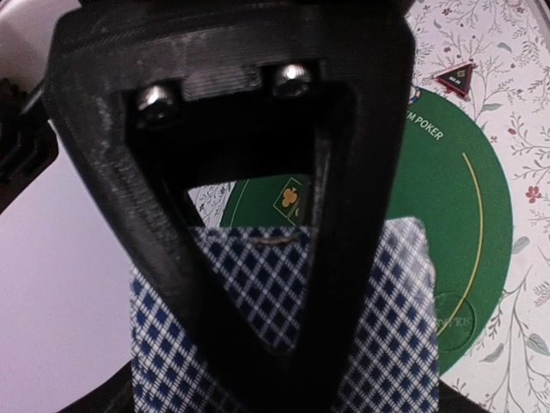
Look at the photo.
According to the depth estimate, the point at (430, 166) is 12.3 inches from the camera.
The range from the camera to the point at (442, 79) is 13.1 inches.
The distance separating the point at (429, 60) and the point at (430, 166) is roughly 7.1 inches.
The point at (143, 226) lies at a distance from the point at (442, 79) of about 16.5 inches.
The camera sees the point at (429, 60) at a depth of 14.1 inches.
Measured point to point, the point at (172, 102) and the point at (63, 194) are 22.7 inches apart.
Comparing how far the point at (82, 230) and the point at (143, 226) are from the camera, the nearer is the point at (143, 226).
